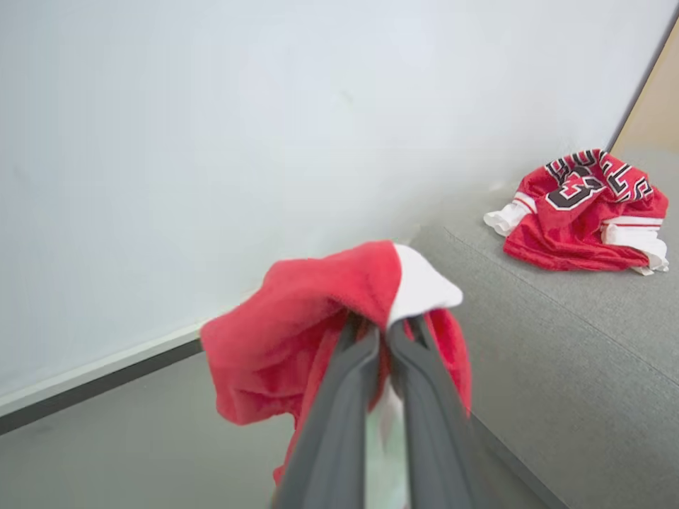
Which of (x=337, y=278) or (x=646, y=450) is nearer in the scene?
(x=337, y=278)

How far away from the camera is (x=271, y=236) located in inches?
25.03

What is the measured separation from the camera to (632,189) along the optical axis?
0.37 meters

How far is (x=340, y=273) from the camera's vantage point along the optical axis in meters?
0.09

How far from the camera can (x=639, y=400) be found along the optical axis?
0.989ft

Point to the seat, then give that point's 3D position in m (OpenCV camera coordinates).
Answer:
(630, 353), at (0.300, 0.102, 0.316)

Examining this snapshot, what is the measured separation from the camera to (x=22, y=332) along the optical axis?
0.48 m

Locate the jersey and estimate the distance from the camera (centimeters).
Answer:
(584,212), 39.4 centimeters

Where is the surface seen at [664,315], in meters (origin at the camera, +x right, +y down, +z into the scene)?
(0.353, 0.066, 0.328)

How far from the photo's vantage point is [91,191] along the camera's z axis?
0.45 meters

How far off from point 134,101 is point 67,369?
1.357ft

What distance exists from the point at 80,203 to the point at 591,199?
0.61 meters

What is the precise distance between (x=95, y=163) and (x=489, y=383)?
56.2cm

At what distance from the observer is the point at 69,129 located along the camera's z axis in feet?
1.32

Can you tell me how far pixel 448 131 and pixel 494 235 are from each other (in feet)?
1.29

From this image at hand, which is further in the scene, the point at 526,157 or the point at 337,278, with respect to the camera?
the point at 526,157

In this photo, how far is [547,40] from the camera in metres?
0.78

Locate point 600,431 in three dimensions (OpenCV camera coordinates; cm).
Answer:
(28.0, 19.1, 32.7)

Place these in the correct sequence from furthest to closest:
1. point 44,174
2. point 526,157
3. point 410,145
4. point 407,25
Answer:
point 526,157 > point 410,145 > point 407,25 > point 44,174
